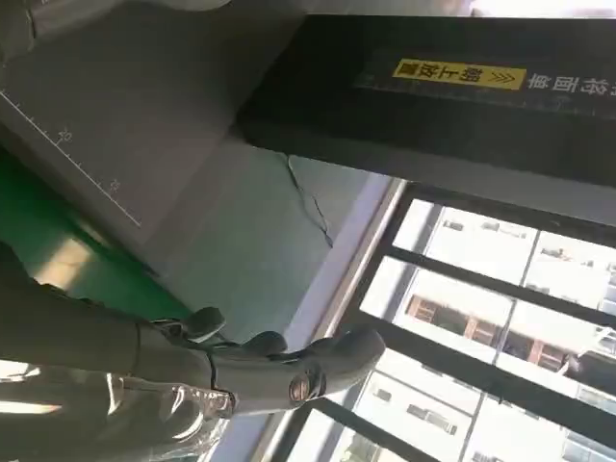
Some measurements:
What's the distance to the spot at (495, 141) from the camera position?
about 278 millimeters

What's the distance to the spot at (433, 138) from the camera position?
about 293 millimeters

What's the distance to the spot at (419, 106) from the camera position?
about 310 millimeters

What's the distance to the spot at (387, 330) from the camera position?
about 2510 millimeters

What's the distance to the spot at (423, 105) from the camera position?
about 309 millimeters

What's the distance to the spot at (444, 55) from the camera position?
about 329 millimeters

